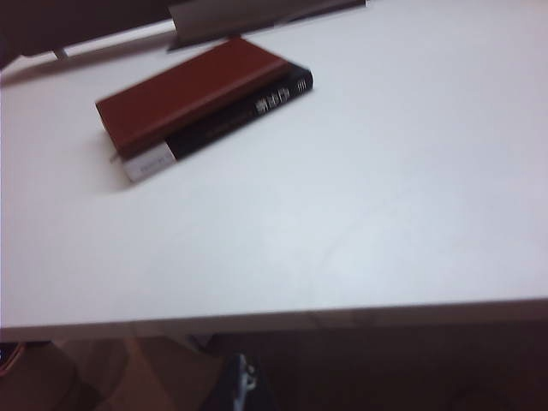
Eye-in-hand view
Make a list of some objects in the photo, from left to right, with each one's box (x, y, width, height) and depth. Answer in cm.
black monitor: [0, 0, 364, 68]; 84.1 cm
red-brown notebook: [96, 38, 195, 120]; 45.1 cm
black book: [122, 64, 191, 118]; 47.3 cm

